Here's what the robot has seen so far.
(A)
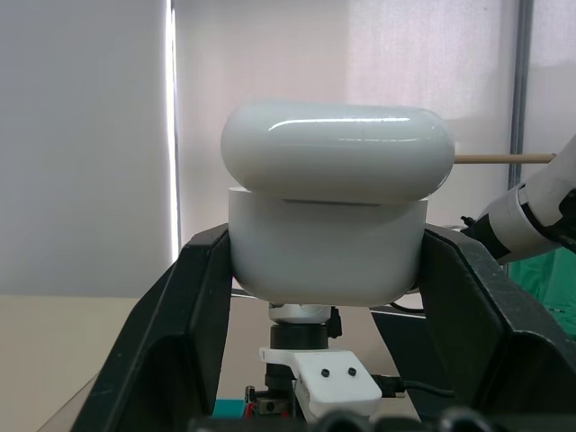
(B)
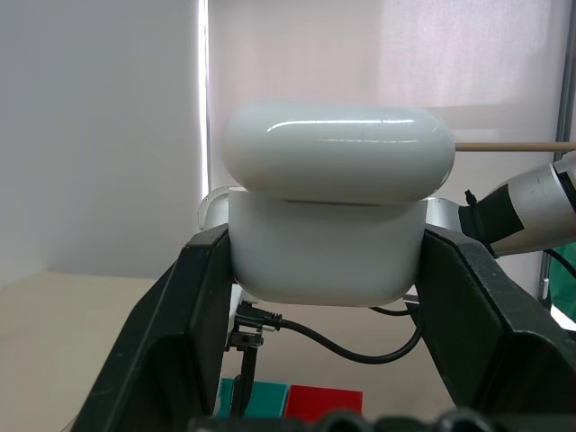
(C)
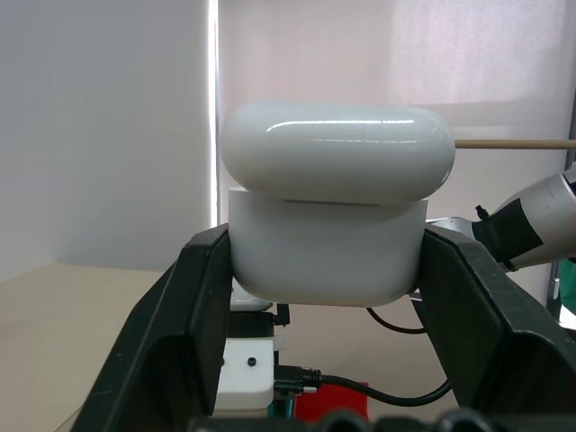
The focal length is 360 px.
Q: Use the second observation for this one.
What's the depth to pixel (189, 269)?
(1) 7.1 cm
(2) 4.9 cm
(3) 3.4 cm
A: 1
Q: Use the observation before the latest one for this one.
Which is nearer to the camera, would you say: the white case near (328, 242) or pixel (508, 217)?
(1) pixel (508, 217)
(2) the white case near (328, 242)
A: 2
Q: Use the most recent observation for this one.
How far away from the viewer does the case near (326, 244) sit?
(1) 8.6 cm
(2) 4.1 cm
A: 1
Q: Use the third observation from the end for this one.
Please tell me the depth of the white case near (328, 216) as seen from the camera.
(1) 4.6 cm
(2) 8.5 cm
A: 2
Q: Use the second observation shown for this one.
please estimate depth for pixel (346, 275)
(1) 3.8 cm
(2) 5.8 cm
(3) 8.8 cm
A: 3
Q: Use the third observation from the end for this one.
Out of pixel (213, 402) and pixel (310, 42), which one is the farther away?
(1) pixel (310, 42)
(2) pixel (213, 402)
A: 1
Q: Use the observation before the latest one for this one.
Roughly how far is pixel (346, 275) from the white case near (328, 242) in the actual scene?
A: 1.0 cm
